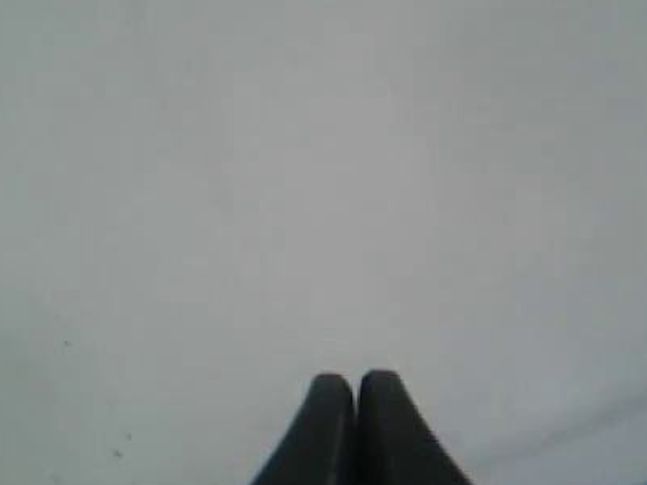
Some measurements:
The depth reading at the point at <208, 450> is 83.6 cm.
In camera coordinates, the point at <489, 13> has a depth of 65.5 cm.
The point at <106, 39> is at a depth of 80.3 cm.
